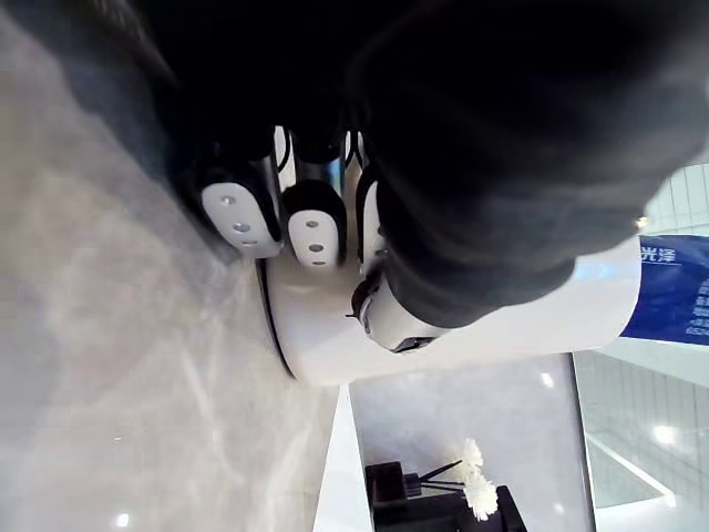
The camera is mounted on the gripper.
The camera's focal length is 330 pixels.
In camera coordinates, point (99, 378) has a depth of six centimetres.
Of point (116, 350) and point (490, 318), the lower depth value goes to point (116, 350).
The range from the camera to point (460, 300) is eight centimetres.
